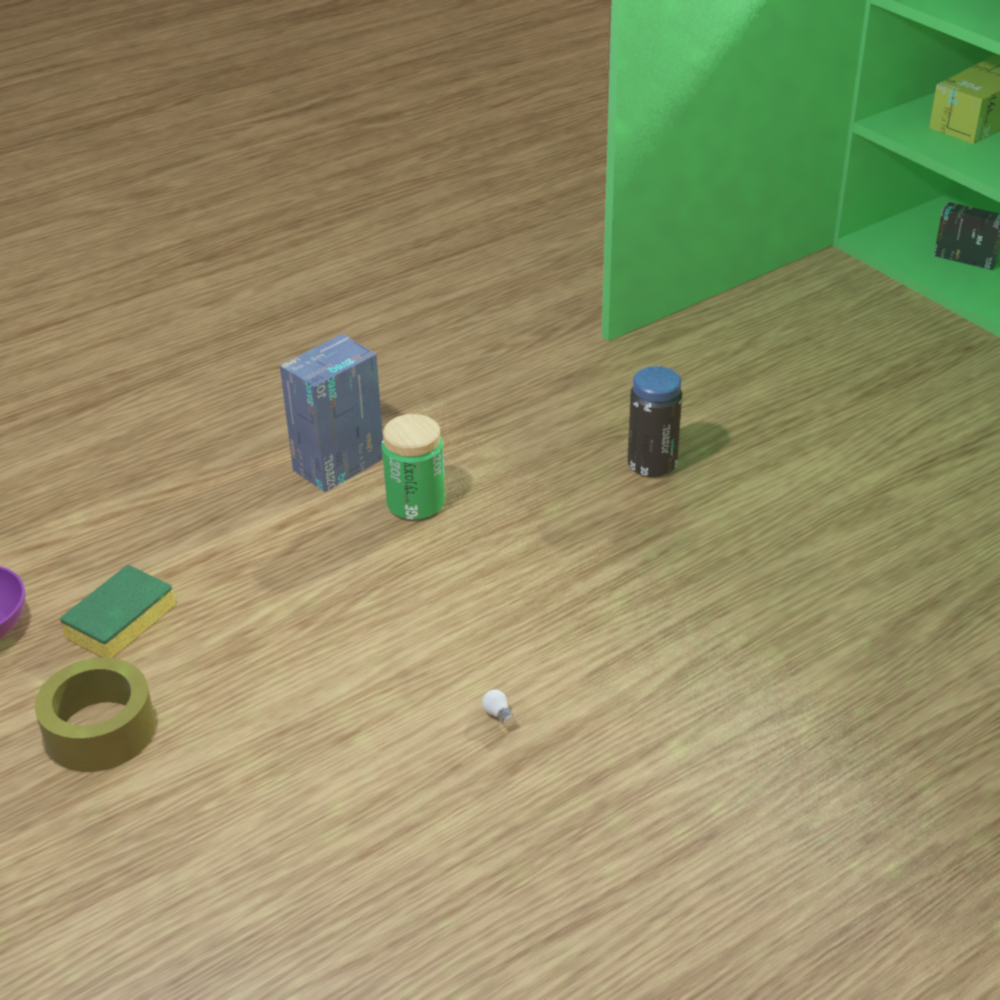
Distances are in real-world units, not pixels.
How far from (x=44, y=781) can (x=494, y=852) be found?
17.39 inches

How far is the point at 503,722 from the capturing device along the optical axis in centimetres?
150.5

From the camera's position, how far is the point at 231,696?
1.556 metres

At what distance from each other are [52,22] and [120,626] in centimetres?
180.5

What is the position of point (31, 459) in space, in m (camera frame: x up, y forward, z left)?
(0.050, 1.874, 0.573)

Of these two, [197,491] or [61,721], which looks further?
[197,491]

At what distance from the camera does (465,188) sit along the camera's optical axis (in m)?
2.412

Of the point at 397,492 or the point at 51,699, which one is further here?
the point at 397,492

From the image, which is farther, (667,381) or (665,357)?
(665,357)

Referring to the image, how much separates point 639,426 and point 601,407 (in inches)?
6.48

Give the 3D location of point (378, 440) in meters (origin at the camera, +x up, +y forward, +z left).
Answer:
(0.071, 1.840, 0.146)

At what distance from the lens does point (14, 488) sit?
6.002 feet

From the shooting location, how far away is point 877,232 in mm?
2253

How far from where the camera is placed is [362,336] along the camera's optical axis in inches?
81.89

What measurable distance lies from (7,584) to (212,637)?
0.773 ft

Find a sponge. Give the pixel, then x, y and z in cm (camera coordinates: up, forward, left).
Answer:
(117, 611), at (-11.7, 161.5, 40.3)

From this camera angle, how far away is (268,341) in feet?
6.804

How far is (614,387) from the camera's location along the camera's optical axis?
1.976 metres
